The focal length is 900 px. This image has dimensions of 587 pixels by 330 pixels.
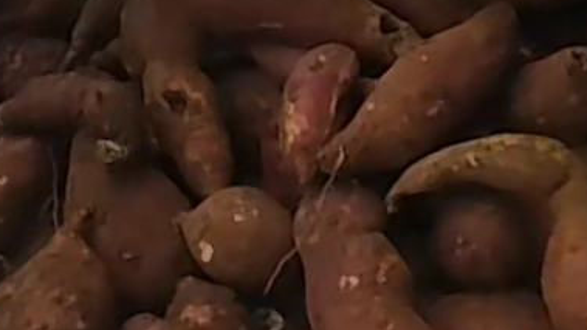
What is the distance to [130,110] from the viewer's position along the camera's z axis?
1.941 feet

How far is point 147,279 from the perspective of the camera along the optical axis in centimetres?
56.8

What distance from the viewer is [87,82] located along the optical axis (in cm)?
59.5

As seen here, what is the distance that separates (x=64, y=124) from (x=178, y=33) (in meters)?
0.105

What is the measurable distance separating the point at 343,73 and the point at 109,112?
0.154 m

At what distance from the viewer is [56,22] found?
82.7 centimetres

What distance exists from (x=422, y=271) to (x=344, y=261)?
0.090 meters

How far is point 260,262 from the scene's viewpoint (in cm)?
56.0

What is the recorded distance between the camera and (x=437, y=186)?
553 mm

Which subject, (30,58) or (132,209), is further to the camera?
(30,58)

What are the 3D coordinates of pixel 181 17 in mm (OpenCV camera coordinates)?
(-79, -105, 636)

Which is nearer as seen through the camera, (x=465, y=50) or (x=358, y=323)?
(x=358, y=323)

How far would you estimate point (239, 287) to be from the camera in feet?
1.845

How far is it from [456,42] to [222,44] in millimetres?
201

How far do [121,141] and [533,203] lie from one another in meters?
0.259

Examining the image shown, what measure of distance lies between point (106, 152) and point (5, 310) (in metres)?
0.119

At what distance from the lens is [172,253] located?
22.80 inches

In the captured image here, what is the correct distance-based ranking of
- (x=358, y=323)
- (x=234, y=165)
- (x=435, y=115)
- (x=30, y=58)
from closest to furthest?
1. (x=358, y=323)
2. (x=435, y=115)
3. (x=234, y=165)
4. (x=30, y=58)

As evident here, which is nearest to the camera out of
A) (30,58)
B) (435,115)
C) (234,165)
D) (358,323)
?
(358,323)

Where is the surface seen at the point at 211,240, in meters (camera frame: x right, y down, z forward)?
(-0.052, 0.048, 0.565)

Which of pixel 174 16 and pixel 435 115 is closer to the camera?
pixel 435 115

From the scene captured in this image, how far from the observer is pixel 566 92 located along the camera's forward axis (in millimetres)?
570

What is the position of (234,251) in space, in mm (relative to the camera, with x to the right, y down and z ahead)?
(-37, 54, 561)
